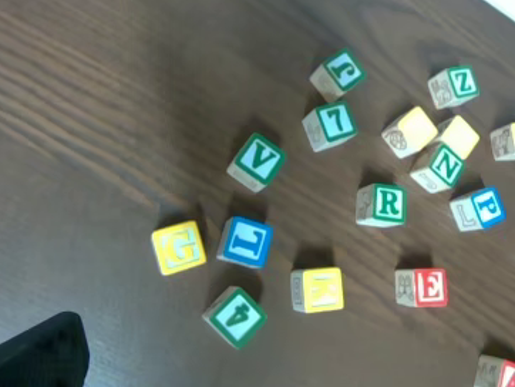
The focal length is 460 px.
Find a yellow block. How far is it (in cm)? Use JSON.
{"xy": [458, 135], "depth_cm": 40.6}
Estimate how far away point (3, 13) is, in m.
0.329
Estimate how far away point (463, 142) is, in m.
0.406
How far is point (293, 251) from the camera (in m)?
0.367
